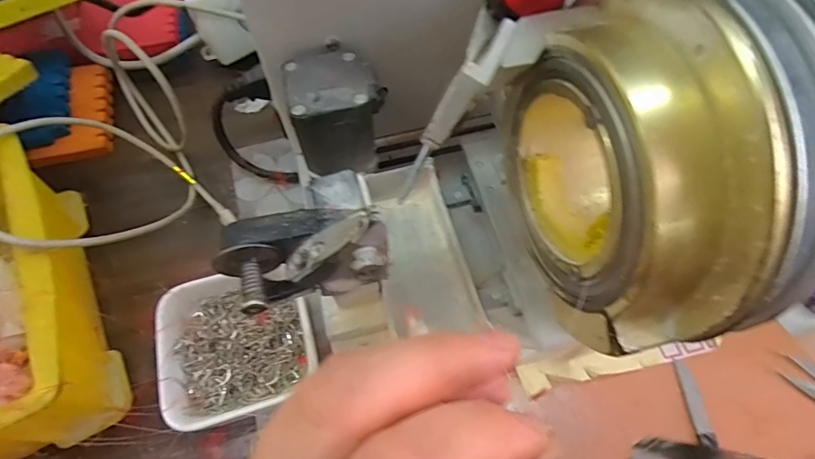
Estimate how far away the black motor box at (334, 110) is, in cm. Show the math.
Edges: (327, 47), (327, 175)
Actual size ~ 7.1 cm
Apparent size = 175 - 47 = 128 px
Focal length ~ 440 px
Depth = focal length * actual size / apparent size = 440 * 7.1 / 128 = 24.4 cm
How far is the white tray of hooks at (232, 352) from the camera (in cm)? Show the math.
Edges: (156, 356), (319, 356)
Actual size ~ 9.5 cm
Apparent size = 319 - 156 = 163 px
Depth = focal length * actual size / apparent size = 440 * 9.5 / 163 = 25.6 cm
